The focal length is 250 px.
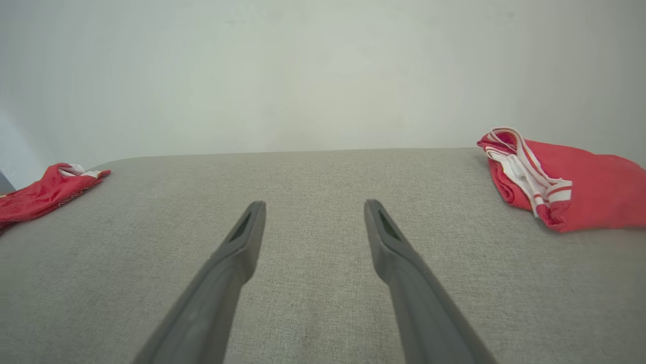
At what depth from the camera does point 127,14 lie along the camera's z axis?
22.45 inches

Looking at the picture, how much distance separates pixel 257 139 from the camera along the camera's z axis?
67.9cm

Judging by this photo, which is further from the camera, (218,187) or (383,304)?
(218,187)

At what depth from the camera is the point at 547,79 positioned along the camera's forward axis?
0.489 meters

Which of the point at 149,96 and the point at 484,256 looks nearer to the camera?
the point at 484,256

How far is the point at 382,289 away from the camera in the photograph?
203 millimetres

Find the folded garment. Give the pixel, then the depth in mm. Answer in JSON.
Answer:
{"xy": [560, 182], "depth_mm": 228}

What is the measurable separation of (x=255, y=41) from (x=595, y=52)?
0.697 m

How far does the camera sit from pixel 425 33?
1.613 ft

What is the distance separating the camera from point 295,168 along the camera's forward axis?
0.401 metres

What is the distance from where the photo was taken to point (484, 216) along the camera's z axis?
0.849 ft

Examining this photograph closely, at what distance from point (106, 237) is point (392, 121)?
0.574 metres

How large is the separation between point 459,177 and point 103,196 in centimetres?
54.3

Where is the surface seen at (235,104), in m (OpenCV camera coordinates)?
(-0.228, -0.249, 0.640)

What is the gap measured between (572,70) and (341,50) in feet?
1.548

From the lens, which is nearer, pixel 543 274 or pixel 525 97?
pixel 543 274

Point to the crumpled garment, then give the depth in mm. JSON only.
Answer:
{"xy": [45, 191], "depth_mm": 386}

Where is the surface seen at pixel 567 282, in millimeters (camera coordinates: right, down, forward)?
(195, 66, 189)

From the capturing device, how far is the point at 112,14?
0.576m
